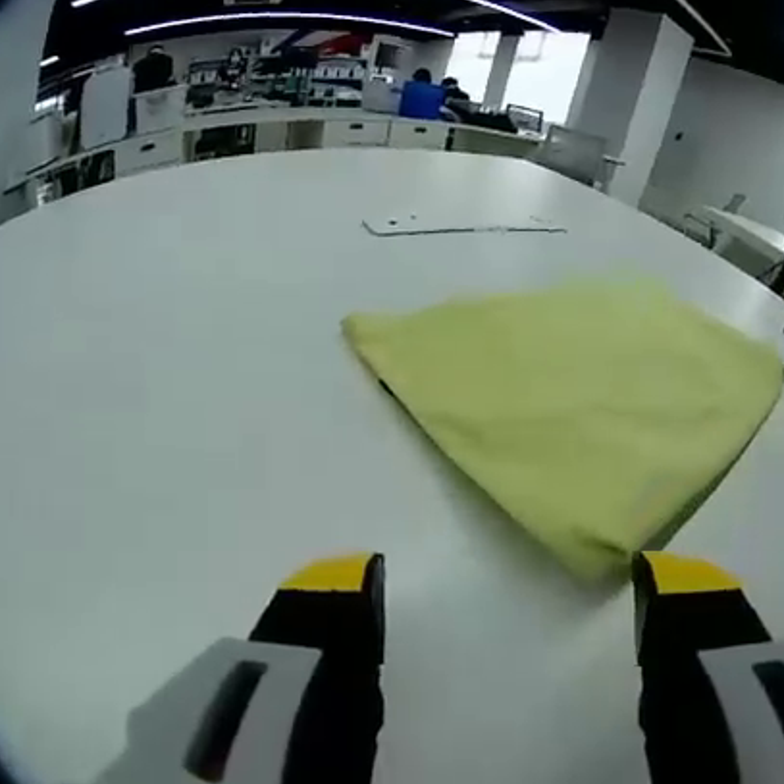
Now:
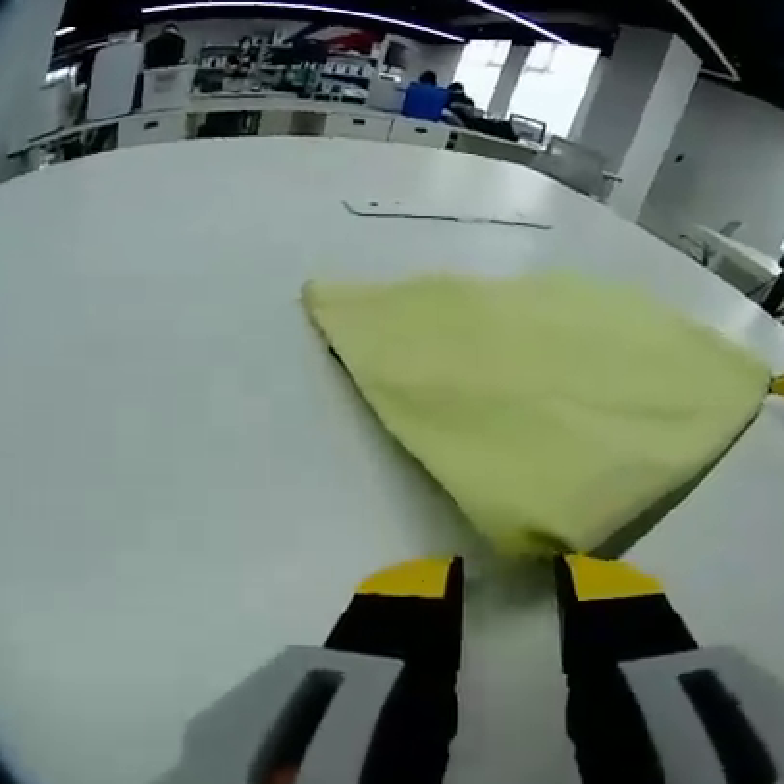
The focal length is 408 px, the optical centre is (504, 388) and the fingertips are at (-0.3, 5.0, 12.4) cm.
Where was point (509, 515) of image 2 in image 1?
[563, 526]
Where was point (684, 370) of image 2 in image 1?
[707, 372]
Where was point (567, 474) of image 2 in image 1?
[611, 485]
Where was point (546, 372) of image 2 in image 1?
[583, 389]
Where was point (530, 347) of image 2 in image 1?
[567, 365]
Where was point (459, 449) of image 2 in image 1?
[512, 469]
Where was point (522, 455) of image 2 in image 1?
[570, 471]
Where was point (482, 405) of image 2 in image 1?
[526, 423]
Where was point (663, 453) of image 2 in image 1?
[692, 453]
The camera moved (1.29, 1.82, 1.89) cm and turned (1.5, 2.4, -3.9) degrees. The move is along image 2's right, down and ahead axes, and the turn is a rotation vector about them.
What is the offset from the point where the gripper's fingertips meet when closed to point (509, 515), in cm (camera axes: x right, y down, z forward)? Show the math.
In image 1: (563, 526)
Lens distortion: too large to triangulate
Depth ≈ 15.0 cm
Right of the camera = (x − centre x) × depth / focal length = (509 − 504) × 15.0 / 408 = 0.2 cm
Down from the camera = (y − centre y) × depth / focal length = (515 − 388) × 15.0 / 408 = 4.7 cm
Offset = (right, down, depth) − fingertips = (0.2, 4.7, 15.0) − (-0.3, 5.0, 12.4) = (0.5, -0.3, 2.6) cm
Would the fingertips close on that exact spot? no
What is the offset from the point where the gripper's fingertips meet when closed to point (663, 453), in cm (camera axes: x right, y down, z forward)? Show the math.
In image 1: (692, 453)
Lens distortion: too large to triangulate
Depth ≈ 21.2 cm
Right of the camera ≈ 8.8 cm
Down from the camera ≈ 3.6 cm
Offset = (right, down, depth) − fingertips = (8.8, 3.6, 21.2) − (-0.3, 5.0, 12.4) = (9.1, -1.4, 8.8) cm
Would the fingertips close on that exact spot? no
